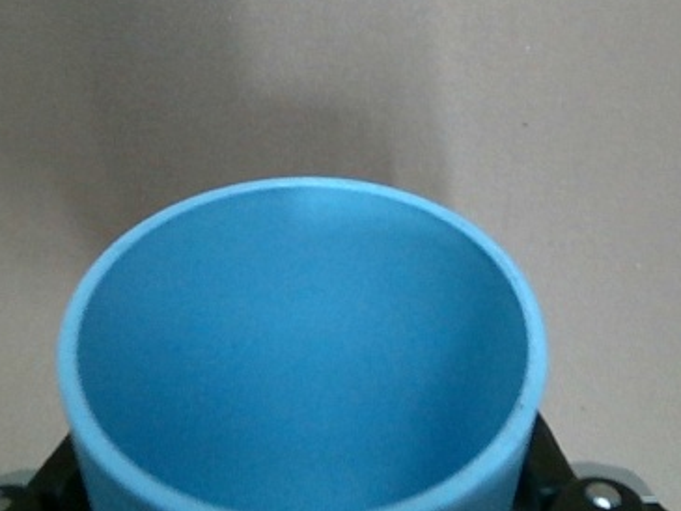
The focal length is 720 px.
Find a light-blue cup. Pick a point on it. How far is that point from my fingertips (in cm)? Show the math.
Where the fingertips would meet: at (315, 418), depth ≈ 16.4 cm
Light-blue cup: at (303, 359), depth ≈ 16.1 cm
Ahead = object depth - fingertip depth = 16.1 - 16.4 = -0.3 cm
Right of the fingertips ≈ -0.3 cm
Down from the fingertips ≈ -1.4 cm
Distance = √(ahead² + right² + down²) = √((-0.3)² + (-0.3)² + (-1.4)²) = 1.5 cm
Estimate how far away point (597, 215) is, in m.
0.21
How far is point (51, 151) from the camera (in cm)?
19.4
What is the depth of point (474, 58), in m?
0.20
